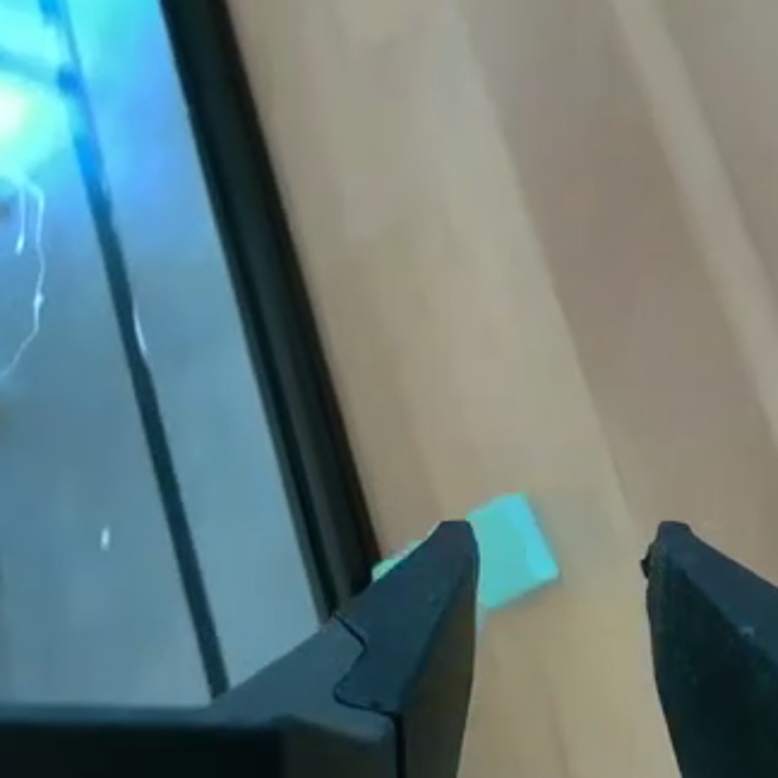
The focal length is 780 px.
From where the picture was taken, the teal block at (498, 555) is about 247mm away.
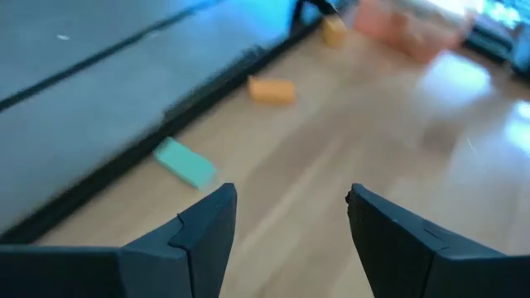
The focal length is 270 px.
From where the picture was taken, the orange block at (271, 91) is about 379mm away.
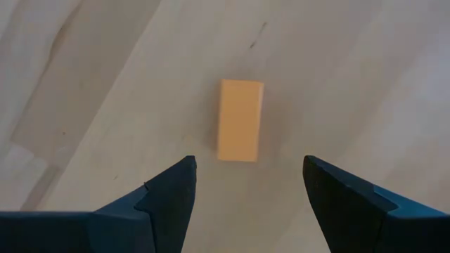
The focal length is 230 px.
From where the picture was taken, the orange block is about 175mm away.
